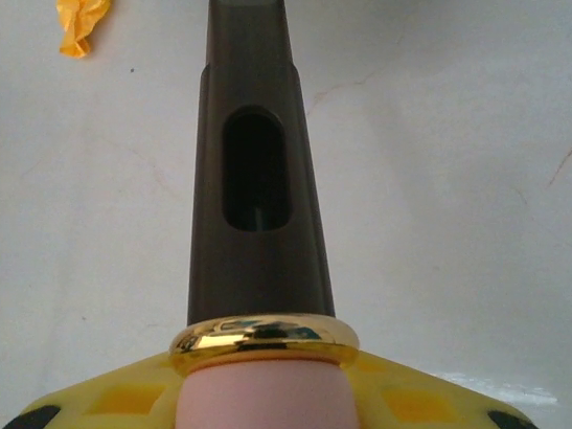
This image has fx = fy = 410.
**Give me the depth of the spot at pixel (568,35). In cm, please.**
15.5 cm

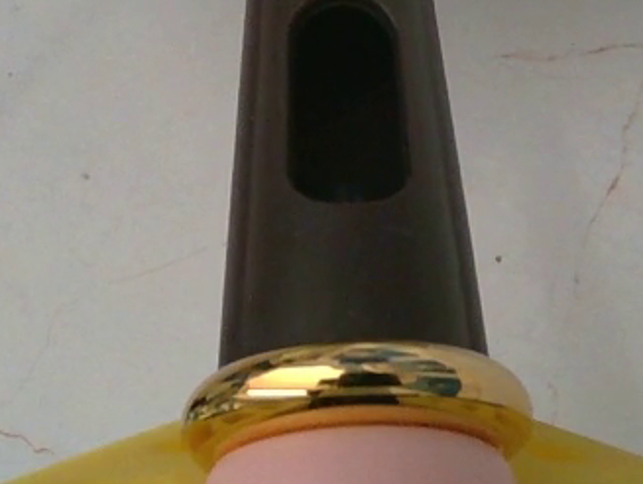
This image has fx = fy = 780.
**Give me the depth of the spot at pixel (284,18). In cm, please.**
8.2 cm

